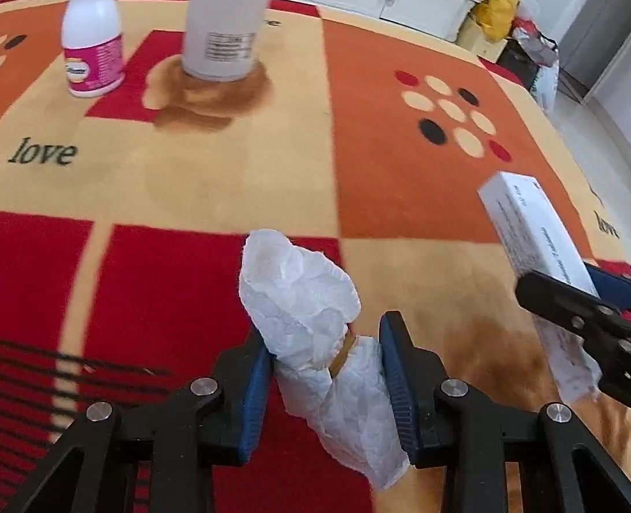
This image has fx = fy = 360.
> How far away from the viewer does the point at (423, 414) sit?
7.1 centimetres
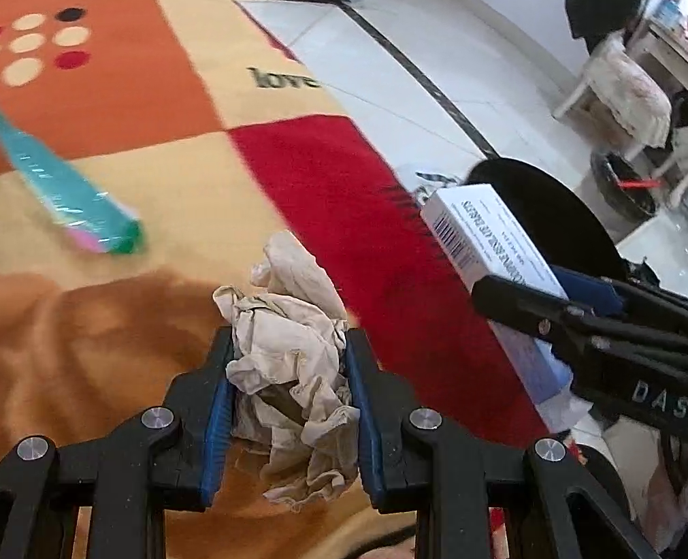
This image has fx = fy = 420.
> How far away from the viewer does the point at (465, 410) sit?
19.5 centimetres
